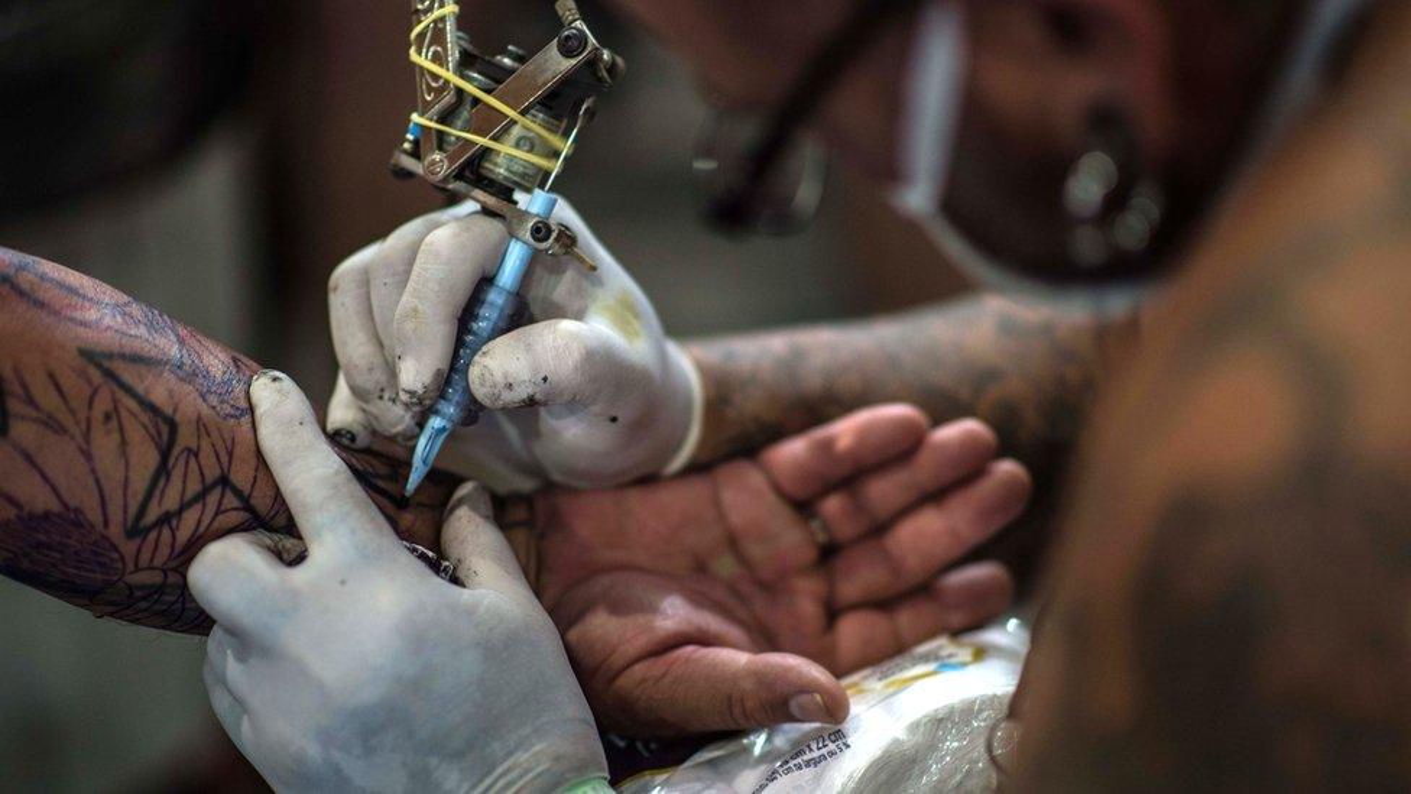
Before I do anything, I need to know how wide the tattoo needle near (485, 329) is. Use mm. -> Close to 13 mm.
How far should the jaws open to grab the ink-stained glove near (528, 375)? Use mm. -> I'd put it at 94 mm.
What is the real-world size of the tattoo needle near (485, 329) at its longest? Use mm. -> About 133 mm, I think.
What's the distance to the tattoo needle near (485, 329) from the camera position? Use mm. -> Maybe 542 mm.
